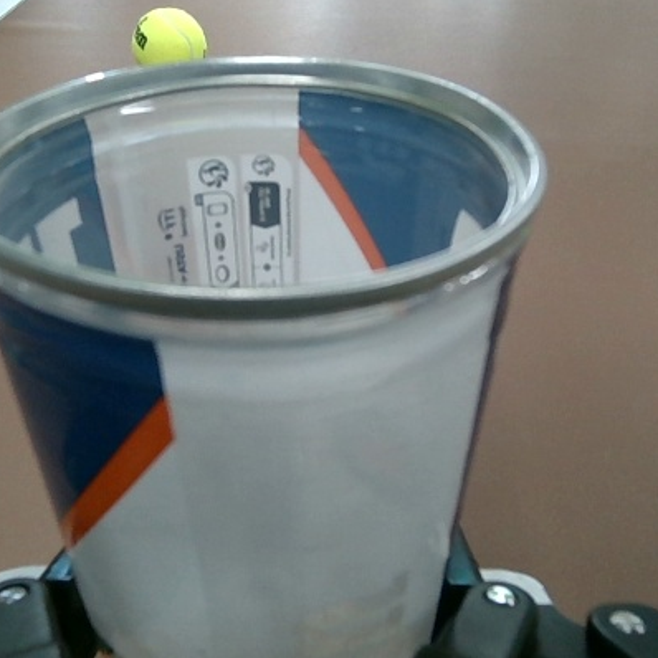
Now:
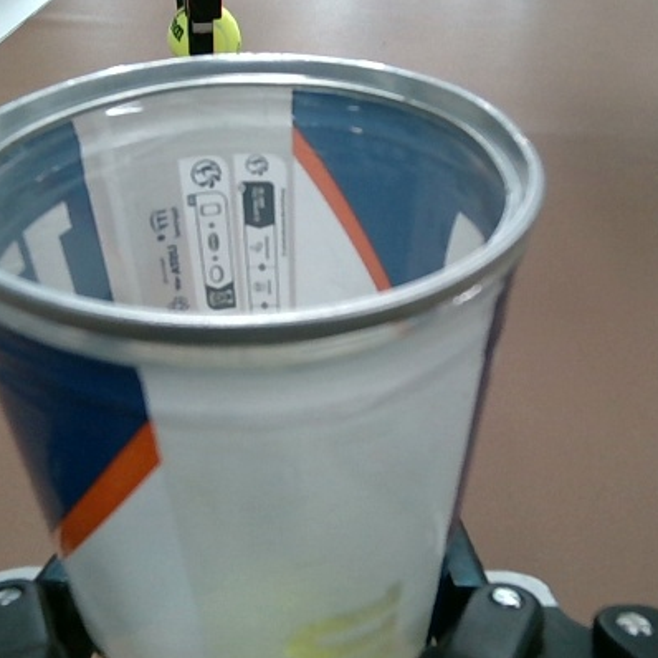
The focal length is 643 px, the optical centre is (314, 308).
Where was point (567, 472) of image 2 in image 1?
[536, 495]
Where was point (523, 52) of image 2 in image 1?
[496, 55]
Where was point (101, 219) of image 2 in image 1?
moved
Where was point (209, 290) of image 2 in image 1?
hidden
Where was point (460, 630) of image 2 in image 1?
on the gripper
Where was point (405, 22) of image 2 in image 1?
[378, 26]
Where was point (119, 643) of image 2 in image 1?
moved
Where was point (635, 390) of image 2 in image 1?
[606, 407]
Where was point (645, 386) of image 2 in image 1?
[617, 402]
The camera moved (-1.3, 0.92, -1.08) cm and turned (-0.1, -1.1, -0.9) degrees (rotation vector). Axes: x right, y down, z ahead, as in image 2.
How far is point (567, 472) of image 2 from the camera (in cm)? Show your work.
Match in image 1: (536, 495)
Lens distortion: small
With the camera's turn undone = (536, 495) rotated by (0.1, 1.1, 0.9) degrees = (547, 499)
Shift in y = 499 - 472 = 27 px
Pixels from centre = 499 - 308 = 191 px
Depth = (focal length * move down - pixels from centre * move ahead) / shift = (643 * 0.92 - 191 * (-1.08)) / 27 = (591.56 - (-206.28)) / 27 = 797.84 / 27 = 29.5 cm
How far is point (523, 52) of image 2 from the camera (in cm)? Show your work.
Match in image 1: (496, 55)
Lens distortion: small
With the camera's turn undone = (496, 55) rotated by (0.1, 1.1, 0.9) degrees = (514, 55)
Shift in x = 514 - 523 = -9 px, too small to triangulate
Depth by eye ≈ 67.5 cm
